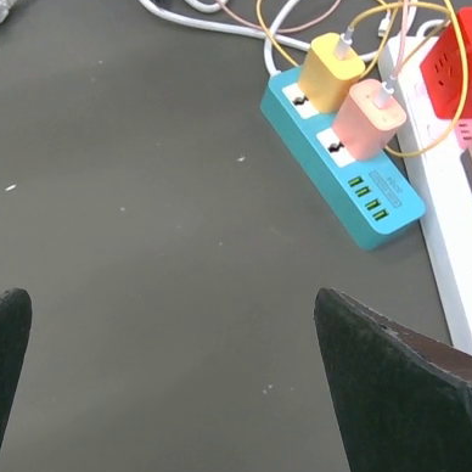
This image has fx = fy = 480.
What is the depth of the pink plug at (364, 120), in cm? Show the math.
Actual size ≈ 5.1 cm
Opposite edges: (342, 143), (391, 94)
Apparent size = √((391 - 342)² + (143 - 94)²) = 69 px
Distance = focal length · actual size / apparent size = 480 · 5.1 / 69 = 35.5 cm
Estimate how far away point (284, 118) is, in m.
0.390
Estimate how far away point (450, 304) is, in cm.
34.3
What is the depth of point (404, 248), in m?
0.373
